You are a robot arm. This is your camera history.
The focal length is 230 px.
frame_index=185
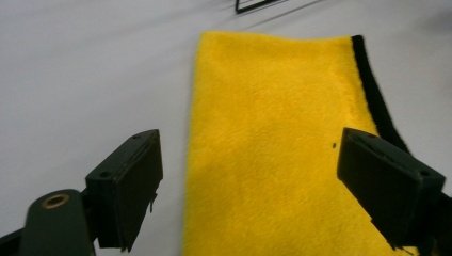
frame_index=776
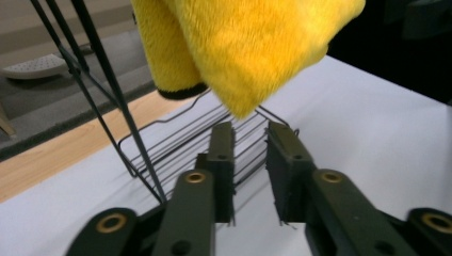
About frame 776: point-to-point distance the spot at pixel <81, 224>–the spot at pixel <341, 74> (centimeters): 53.4
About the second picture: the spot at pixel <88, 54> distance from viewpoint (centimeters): 171.5
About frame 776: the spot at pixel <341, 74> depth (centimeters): 50.2
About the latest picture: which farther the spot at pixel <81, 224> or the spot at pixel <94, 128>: spot at pixel <94, 128>
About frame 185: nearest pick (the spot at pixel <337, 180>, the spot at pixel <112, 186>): spot at pixel <112, 186>
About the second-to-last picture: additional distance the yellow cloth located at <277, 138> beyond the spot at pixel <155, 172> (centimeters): 8.4
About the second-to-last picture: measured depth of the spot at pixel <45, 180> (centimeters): 14.3
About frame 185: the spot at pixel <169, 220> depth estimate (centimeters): 13.9
